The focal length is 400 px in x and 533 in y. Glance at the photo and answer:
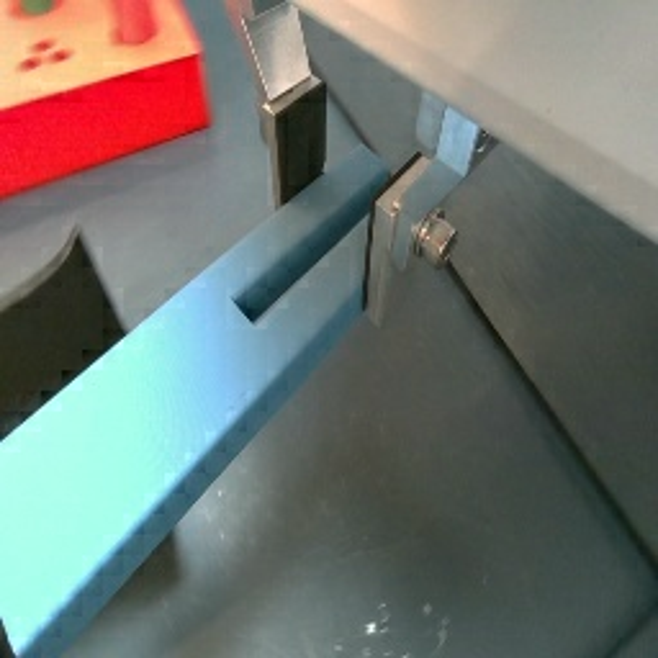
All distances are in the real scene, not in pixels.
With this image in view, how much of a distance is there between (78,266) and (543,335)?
0.251m

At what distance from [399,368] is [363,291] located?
11.8 centimetres

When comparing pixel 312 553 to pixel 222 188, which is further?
pixel 222 188

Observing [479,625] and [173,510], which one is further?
[479,625]

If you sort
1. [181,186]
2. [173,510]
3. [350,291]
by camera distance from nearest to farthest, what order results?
[173,510]
[350,291]
[181,186]

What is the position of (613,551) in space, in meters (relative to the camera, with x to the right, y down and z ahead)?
(0.147, 0.084, 0.201)

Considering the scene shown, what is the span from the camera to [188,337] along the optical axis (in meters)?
0.121

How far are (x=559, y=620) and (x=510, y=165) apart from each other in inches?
7.56

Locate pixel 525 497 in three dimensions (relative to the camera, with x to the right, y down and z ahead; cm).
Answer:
(10.9, 6.7, 21.2)

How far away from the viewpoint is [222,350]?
0.395 ft

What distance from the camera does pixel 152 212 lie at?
301 mm

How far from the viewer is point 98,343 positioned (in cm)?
22.5

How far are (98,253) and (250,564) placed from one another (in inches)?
7.73

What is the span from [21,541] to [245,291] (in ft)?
0.248

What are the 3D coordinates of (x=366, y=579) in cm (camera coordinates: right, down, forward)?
(2.2, 9.1, 19.3)

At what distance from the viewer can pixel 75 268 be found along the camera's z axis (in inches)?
7.61

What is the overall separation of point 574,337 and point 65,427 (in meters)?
0.239

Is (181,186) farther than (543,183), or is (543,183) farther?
(181,186)

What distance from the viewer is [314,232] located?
0.486 ft

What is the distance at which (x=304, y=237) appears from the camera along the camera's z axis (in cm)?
14.6

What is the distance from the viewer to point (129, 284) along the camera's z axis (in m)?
0.270

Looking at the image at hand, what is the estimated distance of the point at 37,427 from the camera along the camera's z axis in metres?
0.104

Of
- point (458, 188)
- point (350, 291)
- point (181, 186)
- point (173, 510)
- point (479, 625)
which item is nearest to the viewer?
point (173, 510)
